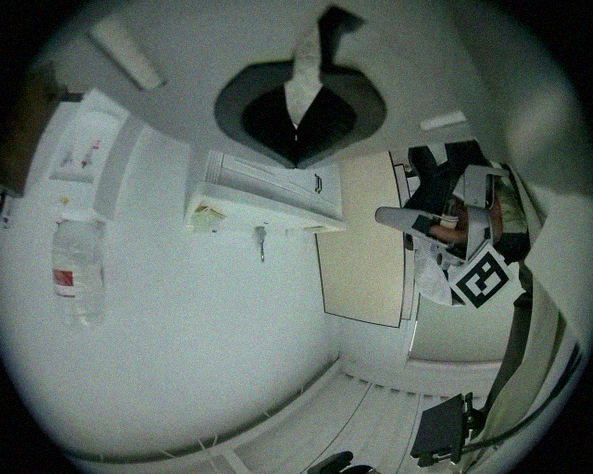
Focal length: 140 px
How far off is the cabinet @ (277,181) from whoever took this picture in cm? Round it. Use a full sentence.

The range from the camera to the cabinet @ (277,181) is 60 cm.

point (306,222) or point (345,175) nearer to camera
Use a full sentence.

Point (306,222) and point (345,175) differ in depth, and the closer of them is point (306,222).

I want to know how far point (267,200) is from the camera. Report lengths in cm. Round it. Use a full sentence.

Measured from the camera, point (267,200) is 50 cm away.

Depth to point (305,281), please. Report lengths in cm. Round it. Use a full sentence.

Point (305,281) has a depth from the camera of 137 cm.

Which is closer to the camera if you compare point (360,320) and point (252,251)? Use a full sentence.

Between point (360,320) and point (252,251), the one that comes first in depth is point (252,251).

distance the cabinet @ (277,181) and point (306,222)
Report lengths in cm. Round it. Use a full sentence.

The estimated distance from point (306,222) to the cabinet @ (277,181) is 33 cm.

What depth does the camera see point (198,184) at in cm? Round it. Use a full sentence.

Point (198,184) lies at roughly 34 cm from the camera.

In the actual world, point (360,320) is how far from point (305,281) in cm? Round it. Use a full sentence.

distance from point (360,320) to point (305,281) is roughly 74 cm

